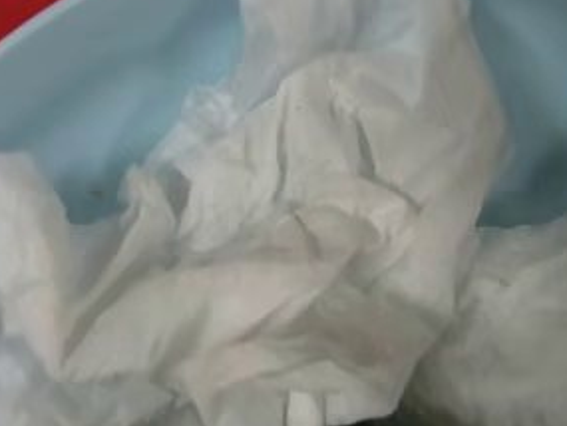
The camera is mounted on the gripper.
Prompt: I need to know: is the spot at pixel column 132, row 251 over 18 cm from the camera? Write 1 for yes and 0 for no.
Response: 0

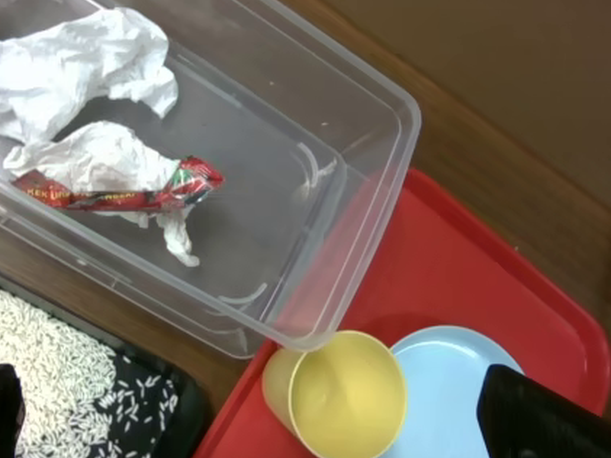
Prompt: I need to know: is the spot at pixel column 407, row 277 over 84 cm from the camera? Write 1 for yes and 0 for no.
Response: 0

